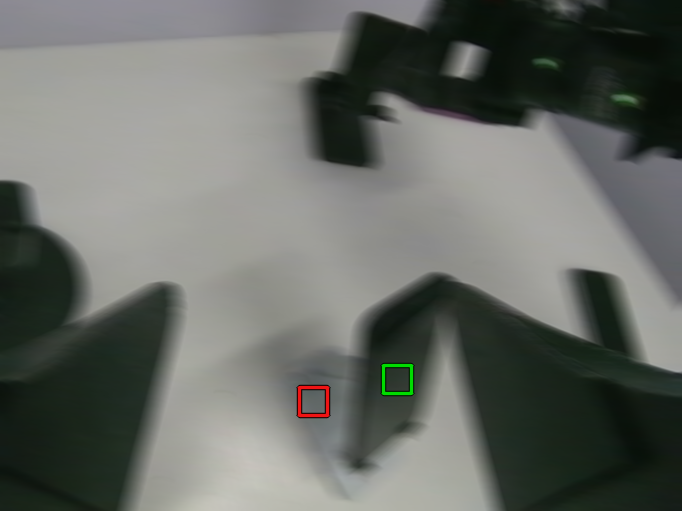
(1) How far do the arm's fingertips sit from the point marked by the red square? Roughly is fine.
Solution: 255 millimetres
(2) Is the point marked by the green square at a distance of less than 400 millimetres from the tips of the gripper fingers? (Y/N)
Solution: Y
